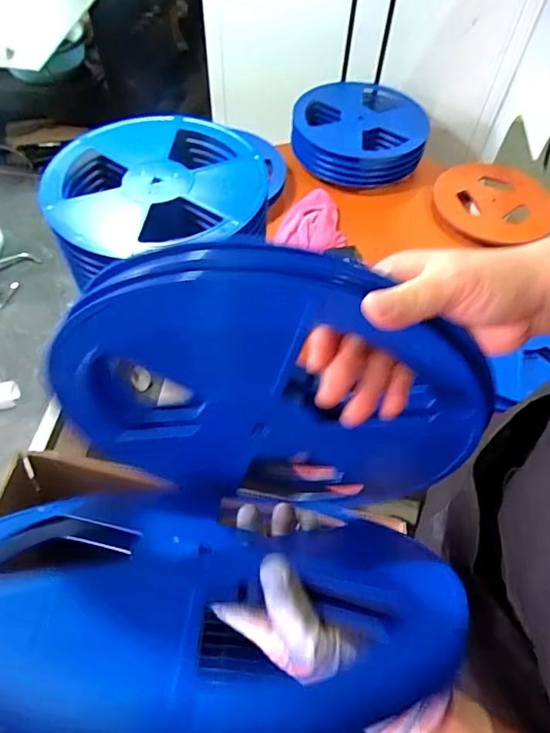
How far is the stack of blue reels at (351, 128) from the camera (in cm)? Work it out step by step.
Edge pixels: (290, 134), (429, 134)
Real span: about 34.1 cm
Span in pixels = 429 - 290 = 139 px
Focal length: about 490 px
Depth = focal length * real span / span in pixels = 490 * 34.1 / 139 = 120.2 cm
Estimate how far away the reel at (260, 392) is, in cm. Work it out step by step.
Edge pixels: (47, 358), (495, 389)
Real span: about 34.4 cm
Span in pixels = sqrt((495 - 47)^2 + (389 - 358)^2) = 449 px
Depth = focal length * real span / span in pixels = 490 * 34.4 / 449 = 37.5 cm
